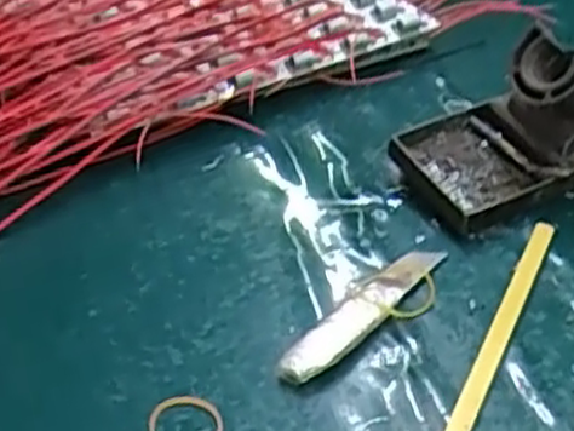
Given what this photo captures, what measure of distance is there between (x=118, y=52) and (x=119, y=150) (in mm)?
81

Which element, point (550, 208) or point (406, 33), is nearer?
point (550, 208)

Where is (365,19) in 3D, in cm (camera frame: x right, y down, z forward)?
(5.2, -13.0, 60.1)

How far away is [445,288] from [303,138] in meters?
0.148

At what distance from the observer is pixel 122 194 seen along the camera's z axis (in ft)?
1.644

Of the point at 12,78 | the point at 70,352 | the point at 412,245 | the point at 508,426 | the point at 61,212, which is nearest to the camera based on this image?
the point at 508,426

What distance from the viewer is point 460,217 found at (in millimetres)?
456

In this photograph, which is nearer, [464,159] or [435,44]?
[464,159]

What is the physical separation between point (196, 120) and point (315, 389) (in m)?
0.215

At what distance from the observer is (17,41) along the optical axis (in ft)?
1.886

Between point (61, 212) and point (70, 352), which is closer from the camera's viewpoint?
point (70, 352)

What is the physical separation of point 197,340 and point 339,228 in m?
0.098

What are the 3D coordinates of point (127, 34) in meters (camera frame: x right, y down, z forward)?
(-0.101, -0.115, 0.577)

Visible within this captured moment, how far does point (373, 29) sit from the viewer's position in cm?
59.2

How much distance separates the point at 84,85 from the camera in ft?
1.750

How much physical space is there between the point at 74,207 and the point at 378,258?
0.171 m

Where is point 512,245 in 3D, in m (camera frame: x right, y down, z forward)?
(0.112, 0.015, 0.449)

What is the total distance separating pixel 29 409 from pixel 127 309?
0.068 m

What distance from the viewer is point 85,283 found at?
446 mm

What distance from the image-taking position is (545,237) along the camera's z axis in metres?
0.445

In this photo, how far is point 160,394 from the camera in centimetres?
38.7

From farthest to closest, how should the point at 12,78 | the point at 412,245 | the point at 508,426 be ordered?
the point at 12,78
the point at 412,245
the point at 508,426

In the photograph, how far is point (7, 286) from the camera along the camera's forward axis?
453 millimetres
